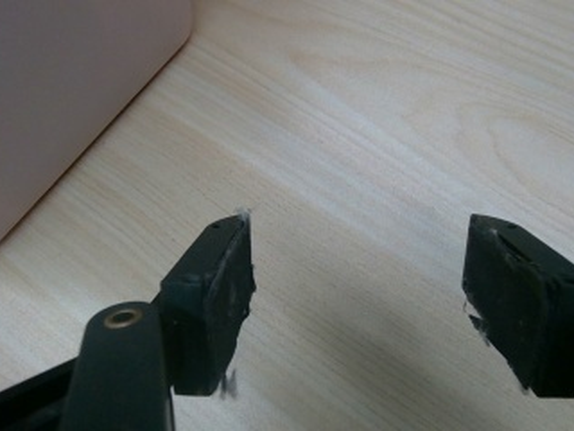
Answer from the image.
Please report the distance between the lens and the spot at pixel <210, 38>. Report lengths in cm. A rough figure will do. Just the number.
18

What's the distance to the spot at pixel <384, 264> from the camera position in cm? A rough figure will do. Just the number.
14

Tell me the distance from the camera to the spot at pixel <488, 399>. Report lengths in cm. A rough figure will do. Just the number.
12

The spot at pixel <365, 191> — depth in cm? A rough figure will do. Just the number.
15

In three-dimensional space, how far apart are the spot at pixel <189, 76> and the spot at pixel <488, 399> in cm? A rough figure will do. Just the number.
17

distance from camera to the spot at pixel <212, 157> in cm? A rough figure will do. Just the number.
16

